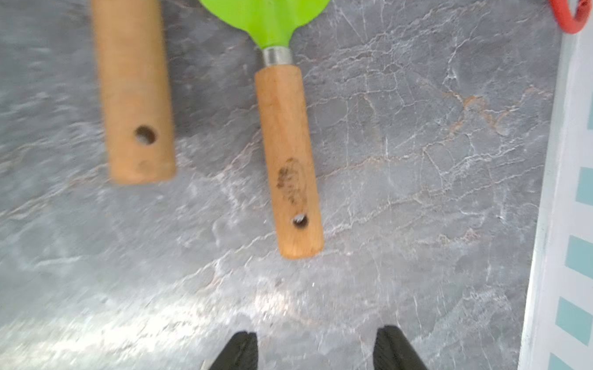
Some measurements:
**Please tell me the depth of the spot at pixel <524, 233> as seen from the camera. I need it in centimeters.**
21.6 cm

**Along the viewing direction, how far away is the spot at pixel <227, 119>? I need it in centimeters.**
15.3 cm

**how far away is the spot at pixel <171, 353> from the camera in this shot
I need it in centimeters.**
16.9 cm

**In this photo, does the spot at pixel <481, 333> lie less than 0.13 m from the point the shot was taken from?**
nope

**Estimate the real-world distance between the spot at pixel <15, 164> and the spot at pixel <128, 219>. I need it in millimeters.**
48 mm

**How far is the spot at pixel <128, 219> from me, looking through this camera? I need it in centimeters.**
15.1 cm

